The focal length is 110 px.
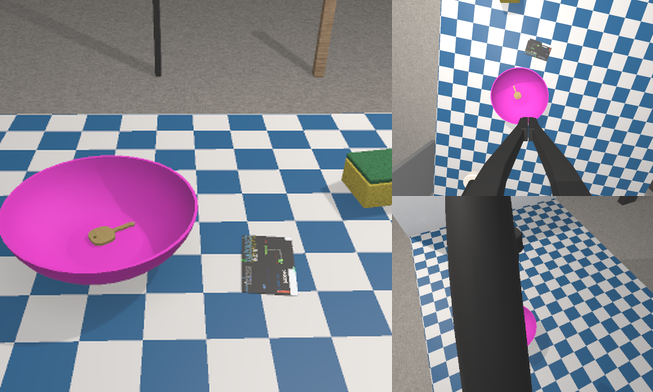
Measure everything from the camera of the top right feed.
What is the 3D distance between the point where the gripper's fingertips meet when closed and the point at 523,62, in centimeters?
29.2

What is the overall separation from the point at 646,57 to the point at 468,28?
2.058ft

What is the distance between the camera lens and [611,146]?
18.28 inches

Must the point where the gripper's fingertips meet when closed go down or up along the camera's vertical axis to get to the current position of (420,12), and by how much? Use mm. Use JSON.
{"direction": "up", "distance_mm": 797}

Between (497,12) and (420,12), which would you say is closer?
(497,12)

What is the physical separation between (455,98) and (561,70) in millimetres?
415

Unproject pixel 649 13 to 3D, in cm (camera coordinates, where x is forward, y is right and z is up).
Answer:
(36.2, 41.5, 27.5)

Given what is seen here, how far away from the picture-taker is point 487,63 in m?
0.404

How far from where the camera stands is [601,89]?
1.364 feet

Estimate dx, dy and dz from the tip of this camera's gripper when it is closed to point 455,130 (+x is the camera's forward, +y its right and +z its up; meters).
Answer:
(0.303, -0.286, -0.100)

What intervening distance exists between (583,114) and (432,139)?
1.546 metres

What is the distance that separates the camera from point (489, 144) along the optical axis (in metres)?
0.472

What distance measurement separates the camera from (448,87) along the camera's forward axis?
0.425 meters

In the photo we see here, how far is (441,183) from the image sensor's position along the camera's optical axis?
519 mm

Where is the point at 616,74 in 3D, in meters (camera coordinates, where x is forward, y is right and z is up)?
(0.404, 0.343, 0.084)

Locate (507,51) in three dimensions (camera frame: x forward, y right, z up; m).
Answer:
(0.394, -0.051, 0.165)

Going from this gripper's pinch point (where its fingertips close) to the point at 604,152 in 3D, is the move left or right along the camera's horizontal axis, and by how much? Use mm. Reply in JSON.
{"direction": "right", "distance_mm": 339}

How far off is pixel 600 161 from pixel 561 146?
189 millimetres

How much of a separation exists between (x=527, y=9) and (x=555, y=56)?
0.180 meters

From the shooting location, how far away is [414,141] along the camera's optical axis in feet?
4.152

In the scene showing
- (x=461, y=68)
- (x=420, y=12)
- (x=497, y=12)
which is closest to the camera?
(x=497, y=12)

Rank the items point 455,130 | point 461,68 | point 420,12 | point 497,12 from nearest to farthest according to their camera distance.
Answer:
point 497,12
point 461,68
point 455,130
point 420,12

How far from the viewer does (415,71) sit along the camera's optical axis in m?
1.103

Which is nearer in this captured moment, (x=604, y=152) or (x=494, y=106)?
(x=494, y=106)

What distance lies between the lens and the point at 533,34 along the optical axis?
38.2 cm

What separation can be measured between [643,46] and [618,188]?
23.70 inches
